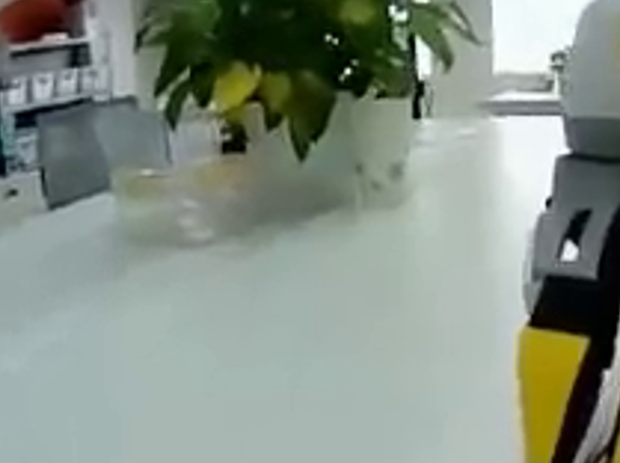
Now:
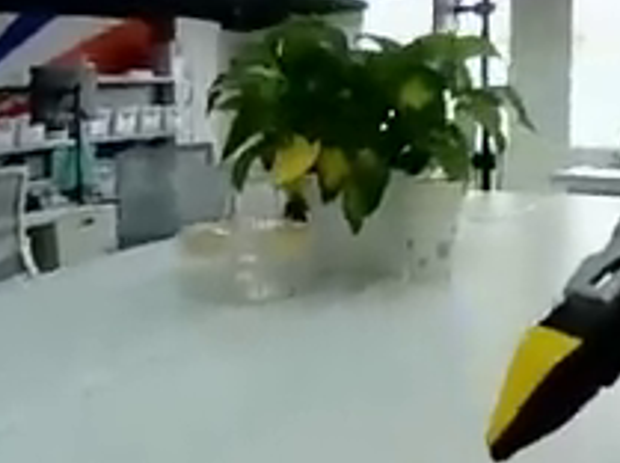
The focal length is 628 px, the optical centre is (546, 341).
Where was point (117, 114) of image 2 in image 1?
[33, 81]
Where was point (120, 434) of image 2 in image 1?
[76, 399]
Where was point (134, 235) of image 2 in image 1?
[63, 198]
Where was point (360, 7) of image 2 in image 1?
out of view
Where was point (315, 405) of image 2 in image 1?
[289, 340]
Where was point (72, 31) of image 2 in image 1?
out of view
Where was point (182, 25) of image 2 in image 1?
out of view
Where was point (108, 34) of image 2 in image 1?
[19, 1]
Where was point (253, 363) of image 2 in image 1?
[211, 304]
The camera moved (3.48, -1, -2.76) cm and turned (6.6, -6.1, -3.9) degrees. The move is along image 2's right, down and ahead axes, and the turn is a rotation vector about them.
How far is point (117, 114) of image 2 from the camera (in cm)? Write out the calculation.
In image 1: (33, 81)
Lens distortion: too large to triangulate
Depth by eye: about 449.3 cm
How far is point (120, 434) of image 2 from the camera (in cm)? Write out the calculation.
In image 1: (76, 399)
Lens distortion: too large to triangulate
Depth by eye: about 31.7 cm
